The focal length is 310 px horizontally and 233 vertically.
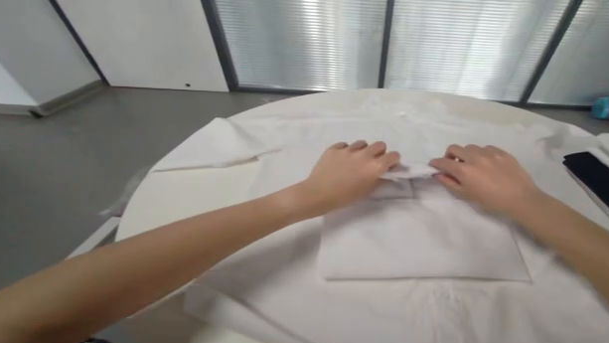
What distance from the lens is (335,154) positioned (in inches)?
14.33

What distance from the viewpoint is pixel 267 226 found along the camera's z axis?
1.026 ft

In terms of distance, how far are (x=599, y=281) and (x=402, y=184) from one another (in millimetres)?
239

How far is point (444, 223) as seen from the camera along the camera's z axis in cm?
35.8

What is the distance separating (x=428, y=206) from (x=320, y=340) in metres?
0.22

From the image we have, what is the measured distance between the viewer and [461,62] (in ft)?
15.30

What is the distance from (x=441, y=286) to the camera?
313mm

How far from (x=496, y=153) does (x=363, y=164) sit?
0.499 ft

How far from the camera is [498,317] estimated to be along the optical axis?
11.10 inches

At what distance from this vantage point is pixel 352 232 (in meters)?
0.36

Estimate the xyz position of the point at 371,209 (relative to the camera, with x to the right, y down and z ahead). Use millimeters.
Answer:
(85, 63, 388)

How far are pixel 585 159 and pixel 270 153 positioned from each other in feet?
1.59

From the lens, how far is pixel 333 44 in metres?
4.44

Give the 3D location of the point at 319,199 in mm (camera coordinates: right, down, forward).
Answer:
(18, 37, 332)

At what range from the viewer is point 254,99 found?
96.02 inches

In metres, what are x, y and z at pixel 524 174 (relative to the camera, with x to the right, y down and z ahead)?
(0.238, 0.006, 0.303)
